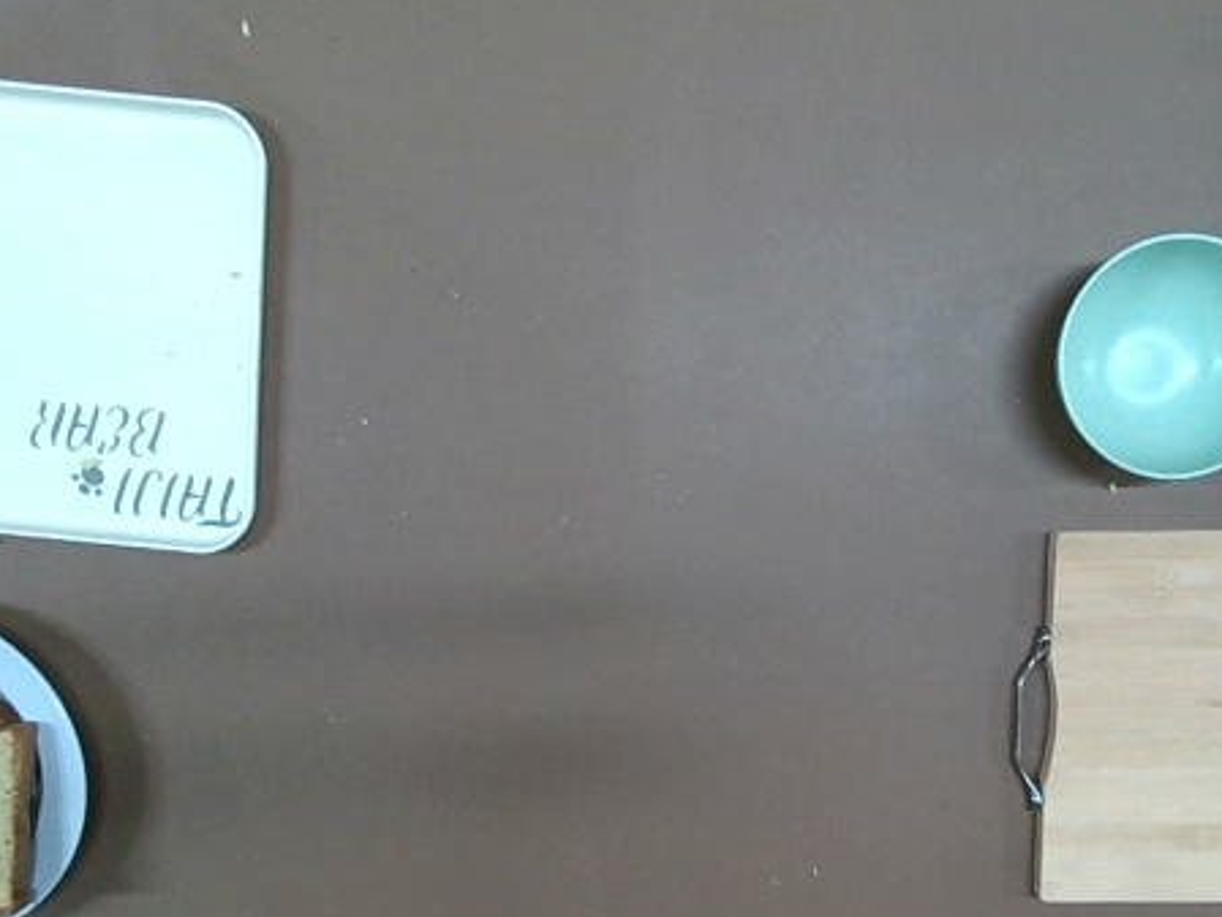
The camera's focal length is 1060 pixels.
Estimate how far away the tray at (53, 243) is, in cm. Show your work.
Physical size ~ 26.7 cm
Edge pixels: (42, 538), (57, 89)
Size in the image = sqrt((57 - 42)**2 + (538 - 89)**2) = 449 px
Depth = focal length * physical size / size in the image = 1060 * 26.7 / 449 = 63.0 cm
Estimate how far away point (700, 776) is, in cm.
66.9
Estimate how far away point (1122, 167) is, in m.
0.614
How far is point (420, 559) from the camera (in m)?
0.653
